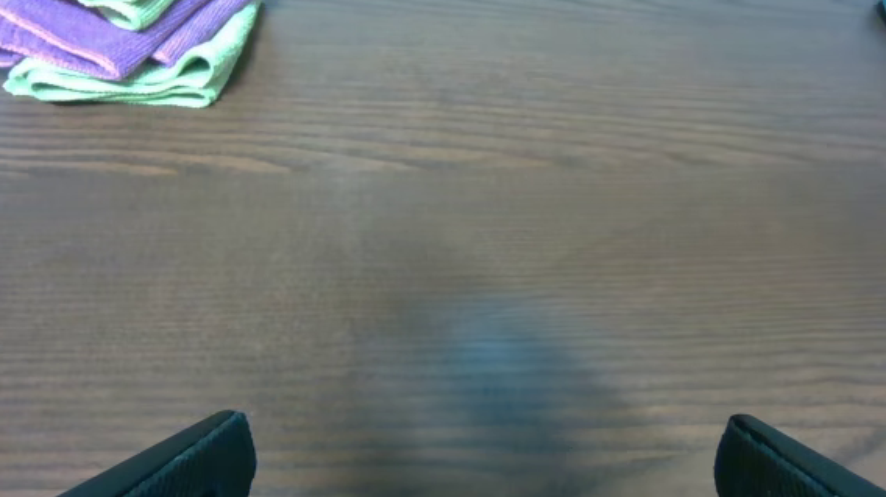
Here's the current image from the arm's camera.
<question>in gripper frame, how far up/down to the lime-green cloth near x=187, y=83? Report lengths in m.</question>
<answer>0.035 up</answer>
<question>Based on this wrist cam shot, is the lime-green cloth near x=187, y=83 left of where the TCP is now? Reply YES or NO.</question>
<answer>YES</answer>
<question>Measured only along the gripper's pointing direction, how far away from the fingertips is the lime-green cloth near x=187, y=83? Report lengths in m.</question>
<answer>0.256</answer>
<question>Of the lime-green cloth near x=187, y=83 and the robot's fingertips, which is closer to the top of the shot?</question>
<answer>the lime-green cloth near x=187, y=83</answer>
